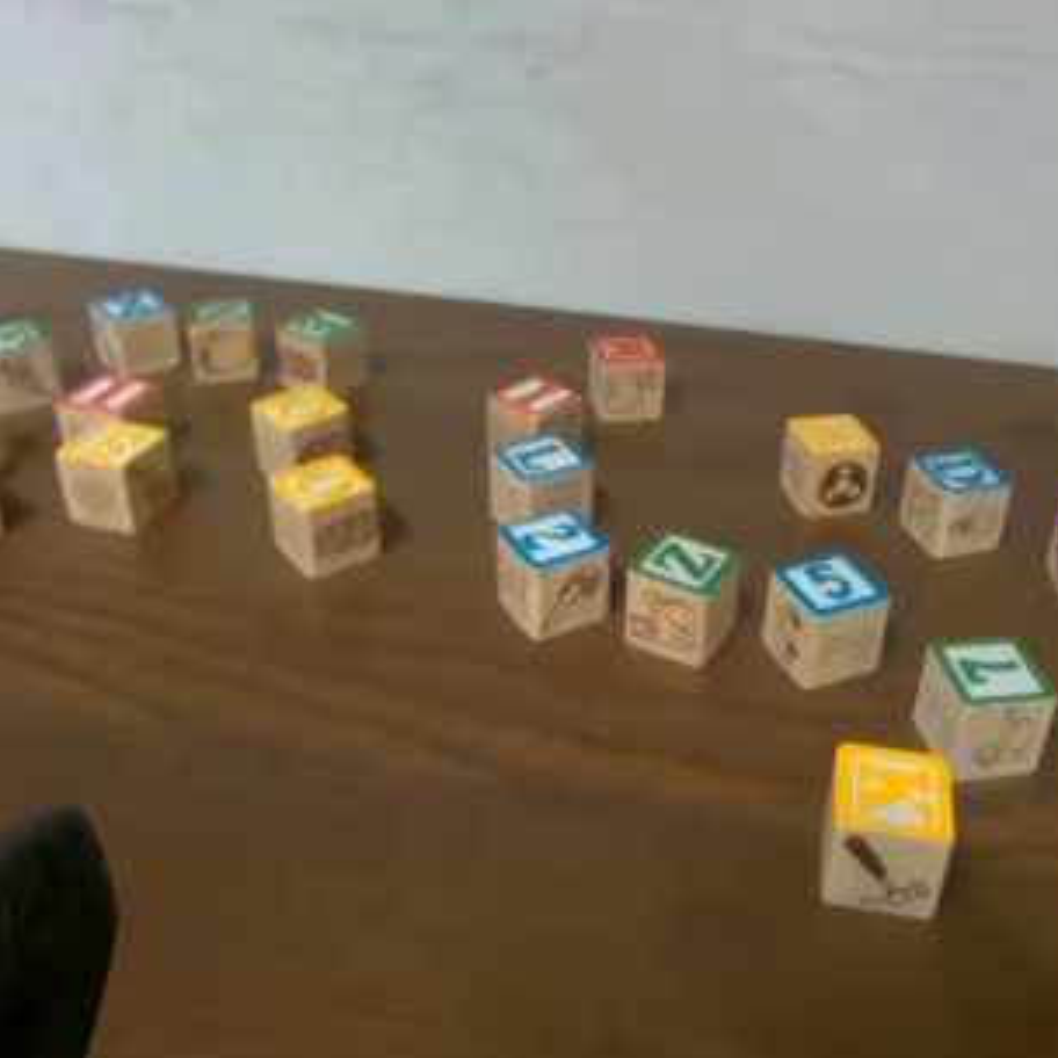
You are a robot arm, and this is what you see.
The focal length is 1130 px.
Quick check: the yellow block wider than 0.02 m? (Y/N)
Y.
